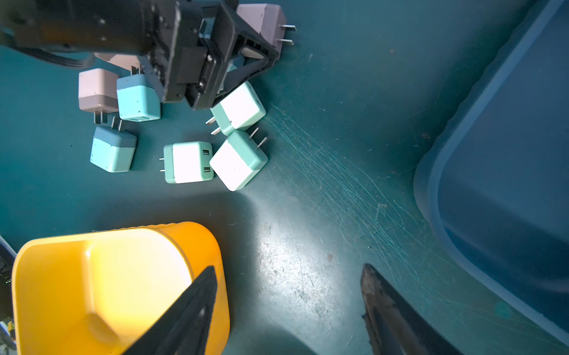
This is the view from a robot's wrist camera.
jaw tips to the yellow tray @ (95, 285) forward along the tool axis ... 5 in.
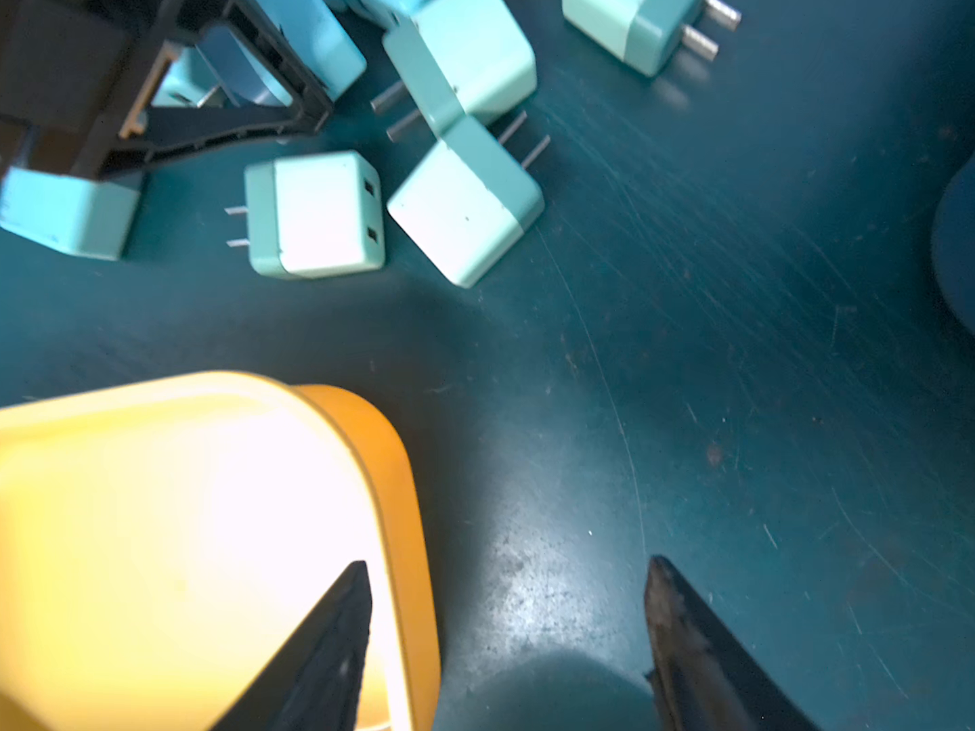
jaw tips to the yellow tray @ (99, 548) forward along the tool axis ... 3 in.
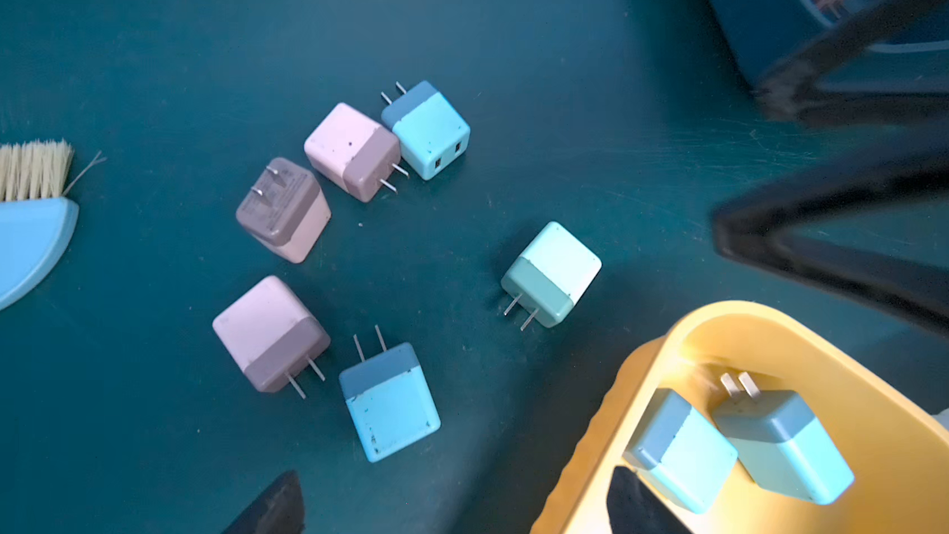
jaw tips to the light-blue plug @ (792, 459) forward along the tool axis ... 2 in.
